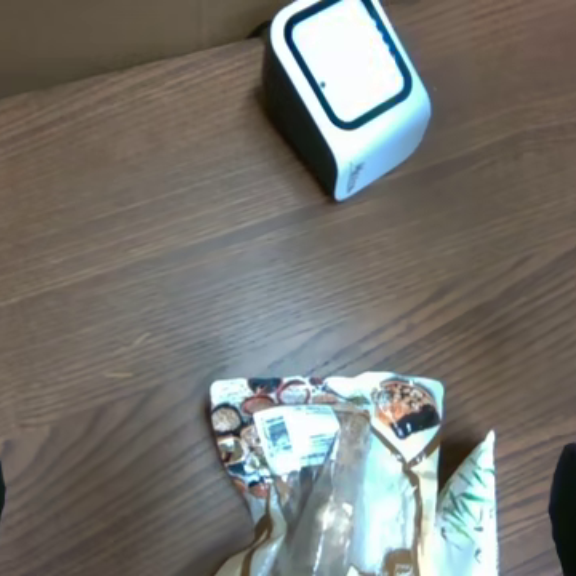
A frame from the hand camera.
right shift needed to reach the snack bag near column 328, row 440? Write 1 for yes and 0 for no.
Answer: 1
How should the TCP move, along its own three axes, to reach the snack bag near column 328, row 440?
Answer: right 3.6 centimeters / down 14.8 centimeters / forward 17.1 centimeters
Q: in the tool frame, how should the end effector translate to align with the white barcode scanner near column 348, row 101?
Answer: right 5.3 centimeters / up 3.2 centimeters
